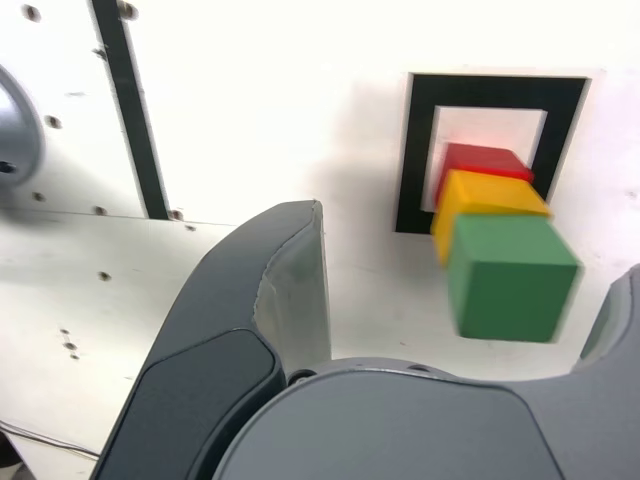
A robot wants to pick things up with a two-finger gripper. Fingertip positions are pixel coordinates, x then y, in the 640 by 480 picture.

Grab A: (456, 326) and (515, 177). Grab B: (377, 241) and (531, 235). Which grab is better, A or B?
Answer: A

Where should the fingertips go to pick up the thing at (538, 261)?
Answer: [[423, 245], [579, 248]]

